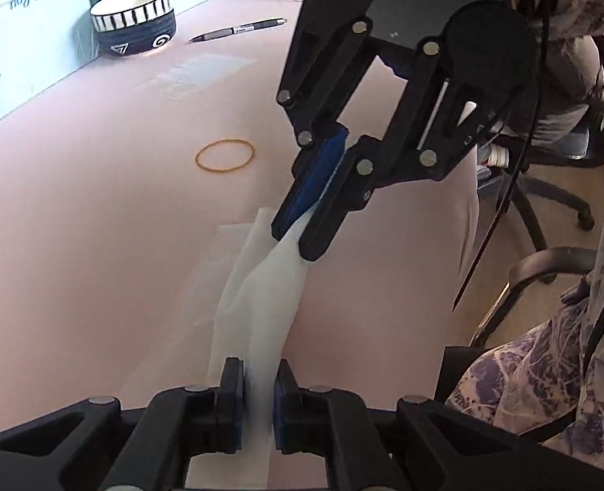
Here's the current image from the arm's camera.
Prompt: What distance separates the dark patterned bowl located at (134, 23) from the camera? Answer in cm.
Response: Approx. 47.8 cm.

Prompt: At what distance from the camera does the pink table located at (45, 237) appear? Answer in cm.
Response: Approx. 25.8 cm.

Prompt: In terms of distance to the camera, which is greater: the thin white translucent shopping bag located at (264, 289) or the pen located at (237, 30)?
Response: The pen.

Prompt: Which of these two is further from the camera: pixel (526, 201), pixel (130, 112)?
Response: Pixel (526, 201).

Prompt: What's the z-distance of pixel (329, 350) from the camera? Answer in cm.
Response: Approx. 19.2 cm.

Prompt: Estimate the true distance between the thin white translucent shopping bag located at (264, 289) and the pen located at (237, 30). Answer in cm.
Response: Approx. 49.2 cm.

